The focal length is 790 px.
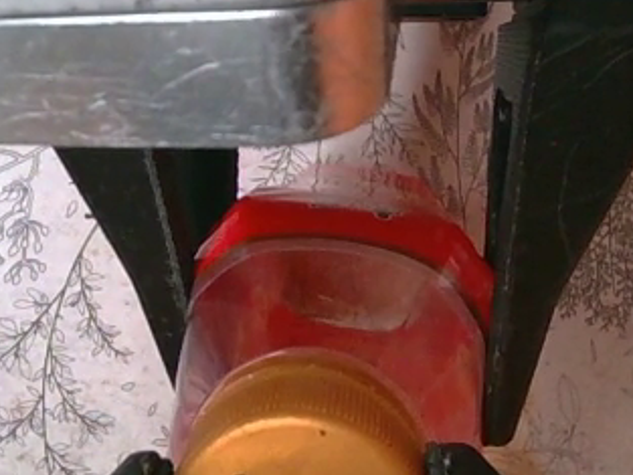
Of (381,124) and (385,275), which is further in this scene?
(381,124)

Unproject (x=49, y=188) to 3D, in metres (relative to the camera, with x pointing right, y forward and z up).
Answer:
(-0.100, 0.291, 0.018)

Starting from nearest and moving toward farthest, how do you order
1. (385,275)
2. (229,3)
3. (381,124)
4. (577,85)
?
1. (229,3)
2. (577,85)
3. (385,275)
4. (381,124)

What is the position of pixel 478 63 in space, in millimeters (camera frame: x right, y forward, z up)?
(63, 311, 68)

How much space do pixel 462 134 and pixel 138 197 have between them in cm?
21.2

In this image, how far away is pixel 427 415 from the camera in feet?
0.381

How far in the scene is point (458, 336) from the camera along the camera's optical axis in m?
0.123

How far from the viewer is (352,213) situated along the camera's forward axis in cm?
12.6

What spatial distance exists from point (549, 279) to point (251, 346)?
0.145 ft

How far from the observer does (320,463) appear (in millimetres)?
84

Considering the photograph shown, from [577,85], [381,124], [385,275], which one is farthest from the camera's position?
[381,124]

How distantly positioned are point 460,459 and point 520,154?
0.139 feet

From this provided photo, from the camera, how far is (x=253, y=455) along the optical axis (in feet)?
0.274

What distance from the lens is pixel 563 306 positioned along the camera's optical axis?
32.1 centimetres

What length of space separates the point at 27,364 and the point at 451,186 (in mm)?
177

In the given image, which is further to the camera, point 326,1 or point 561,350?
point 561,350

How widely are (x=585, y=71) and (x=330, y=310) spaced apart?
0.048 metres

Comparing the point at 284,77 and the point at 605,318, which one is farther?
the point at 605,318

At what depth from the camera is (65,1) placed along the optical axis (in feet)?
0.147

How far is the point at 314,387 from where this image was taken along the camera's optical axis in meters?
0.088

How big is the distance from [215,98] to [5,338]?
0.273 meters

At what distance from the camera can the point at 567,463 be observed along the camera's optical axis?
1.066 ft

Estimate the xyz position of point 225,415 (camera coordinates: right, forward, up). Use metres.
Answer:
(-0.010, 0.087, -0.020)
